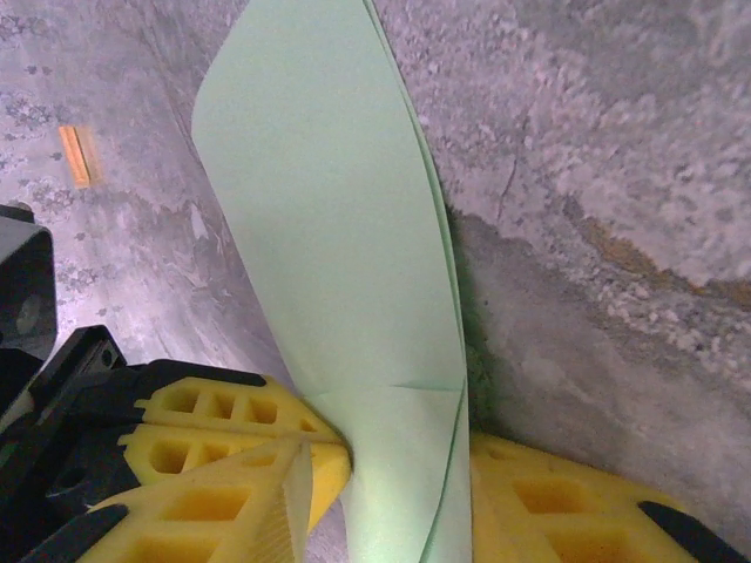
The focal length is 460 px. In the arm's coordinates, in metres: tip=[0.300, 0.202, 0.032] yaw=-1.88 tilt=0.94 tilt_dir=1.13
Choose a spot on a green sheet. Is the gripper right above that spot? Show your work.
Green sheet: pixel (309, 140)
Where the gripper would land: (441, 424)
Gap right in the picture ≈ -0.048 m
Gap up in the picture ≈ 0.060 m
Picture right, in the arm's axes = (cos(yaw), sin(yaw)) = (cos(-1.88), sin(-1.88)) = (-0.304, -0.953)
Picture up, in the arm's axes = (-sin(yaw), cos(yaw)) = (0.953, -0.304)
Move = gap right * picture right + gap up * picture up = -0.048 * (-0.304, -0.953) + 0.060 * (0.953, -0.304) = (0.072, 0.028) m
Goal = tip + move = (0.300, 0.202) + (0.072, 0.028) = (0.372, 0.230) m
Length of the move = sqrt(0.072^2 + 0.028^2) = 0.077 m
Lined up (within 0.02 m)? 0.077 >= 0.02, so no
